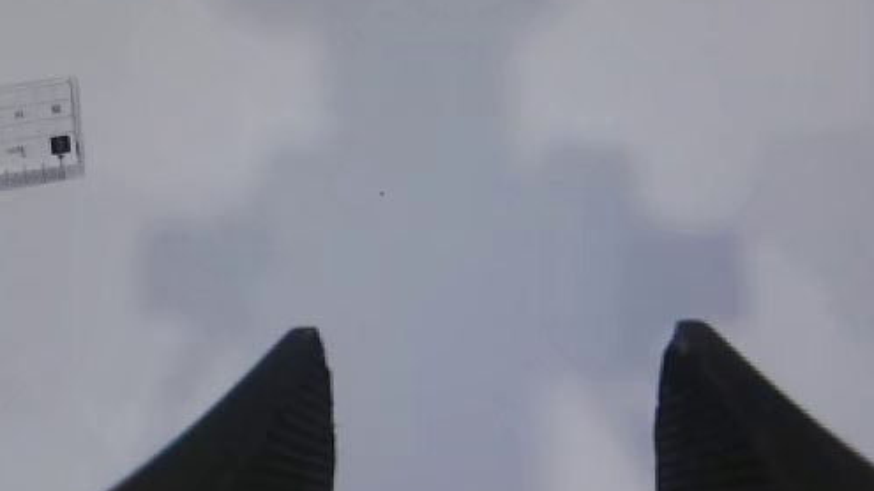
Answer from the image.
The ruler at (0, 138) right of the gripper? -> no
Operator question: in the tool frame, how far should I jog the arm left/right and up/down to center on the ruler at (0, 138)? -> left: 13.7 cm, then down: 2.2 cm
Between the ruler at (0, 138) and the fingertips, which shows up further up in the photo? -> the ruler at (0, 138)
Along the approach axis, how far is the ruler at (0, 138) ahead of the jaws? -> approximately 13.5 cm
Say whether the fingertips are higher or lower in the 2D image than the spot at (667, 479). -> higher
